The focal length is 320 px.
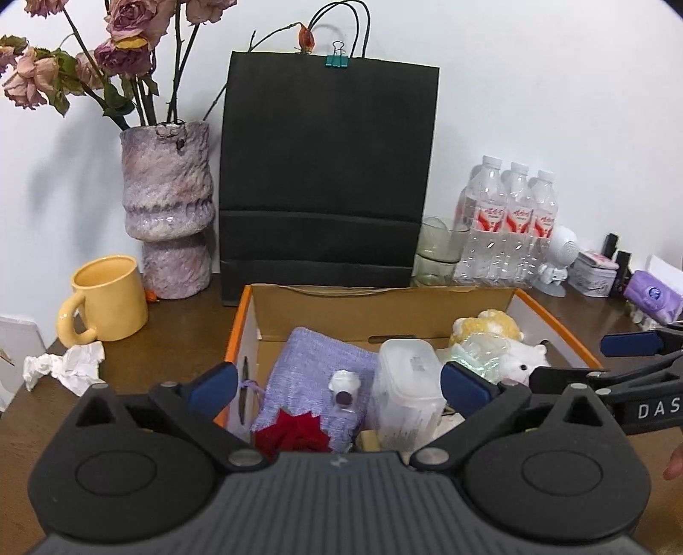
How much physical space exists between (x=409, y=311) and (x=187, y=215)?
0.300 metres

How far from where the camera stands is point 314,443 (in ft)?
0.633

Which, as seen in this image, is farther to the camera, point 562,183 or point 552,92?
point 562,183

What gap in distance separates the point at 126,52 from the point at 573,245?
0.739 meters

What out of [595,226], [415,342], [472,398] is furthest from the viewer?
[595,226]

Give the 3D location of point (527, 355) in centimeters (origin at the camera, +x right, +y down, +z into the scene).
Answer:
(17.7, 6.6, 26.1)

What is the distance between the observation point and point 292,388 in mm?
269

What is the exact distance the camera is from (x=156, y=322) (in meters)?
0.366

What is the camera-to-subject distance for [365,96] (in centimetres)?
33.0

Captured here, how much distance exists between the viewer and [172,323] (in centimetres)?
36.9

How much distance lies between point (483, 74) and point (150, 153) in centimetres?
51.7

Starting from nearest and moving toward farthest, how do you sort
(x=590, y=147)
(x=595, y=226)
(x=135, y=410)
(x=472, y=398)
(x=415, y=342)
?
(x=135, y=410)
(x=472, y=398)
(x=415, y=342)
(x=590, y=147)
(x=595, y=226)

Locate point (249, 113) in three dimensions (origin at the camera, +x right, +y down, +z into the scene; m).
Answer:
(-0.105, -0.201, 0.324)

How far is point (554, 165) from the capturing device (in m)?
0.494

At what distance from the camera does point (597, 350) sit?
1.232 ft

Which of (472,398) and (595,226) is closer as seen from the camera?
(472,398)

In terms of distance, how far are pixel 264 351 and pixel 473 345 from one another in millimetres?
216

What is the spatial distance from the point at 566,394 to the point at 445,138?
48.6 centimetres

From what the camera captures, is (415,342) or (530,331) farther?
(530,331)

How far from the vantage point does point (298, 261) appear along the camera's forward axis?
40.9 centimetres

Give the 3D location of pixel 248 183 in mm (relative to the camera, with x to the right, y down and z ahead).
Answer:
(-110, -123, 360)

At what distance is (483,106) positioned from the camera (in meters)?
0.439

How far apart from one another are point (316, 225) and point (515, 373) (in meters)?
0.282
